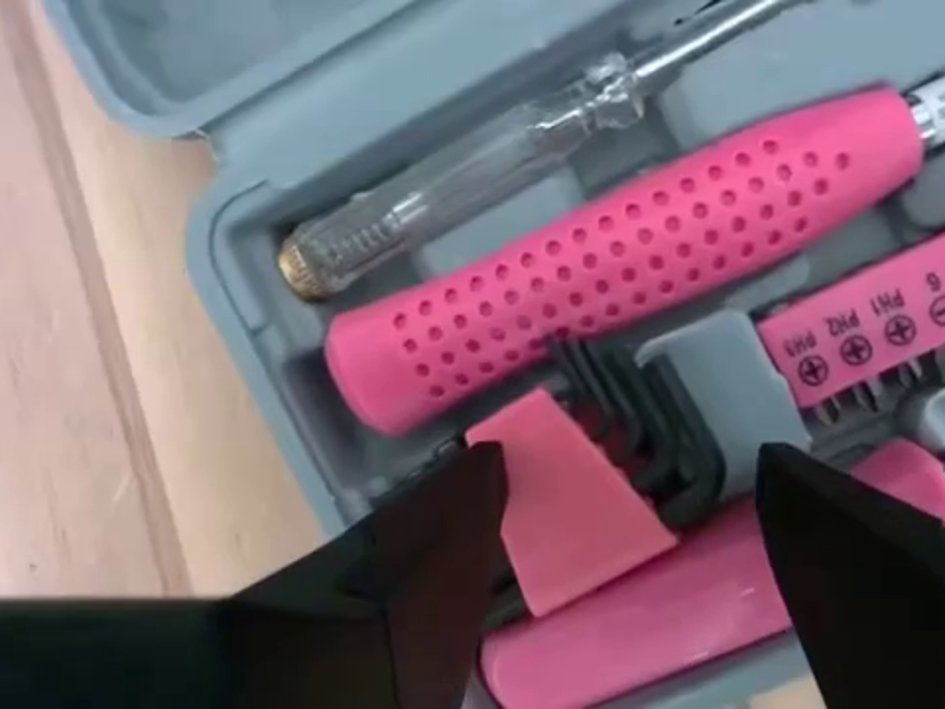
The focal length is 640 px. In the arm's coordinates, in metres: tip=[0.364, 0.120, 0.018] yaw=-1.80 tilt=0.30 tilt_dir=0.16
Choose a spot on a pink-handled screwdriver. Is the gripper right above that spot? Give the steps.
Pink-handled screwdriver: pixel (668, 613)
Spot straight below the gripper: (629, 466)
Error right in the image ≈ 0.007 m
Error up in the image ≈ -0.025 m
Image right, in the arm's axes = (cos(yaw), sin(yaw)) = (cos(-1.80), sin(-1.80)) = (-0.227, -0.974)
Image up, in the arm's axes = (-sin(yaw), cos(yaw)) = (0.974, -0.227)
Move = error right × image right + error up × image up = 0.007 × (-0.227, -0.974) + (-0.025) × (0.974, -0.227) = (-0.026, -0.001) m
Goal = tip + move = (0.364, 0.120) + (-0.026, -0.001) = (0.338, 0.119) m
Length of the move = √((-0.026)² + (-0.001)²) = 0.026 m
Lined up (within 0.02 m)? 0.026 ≥ 0.02, so no
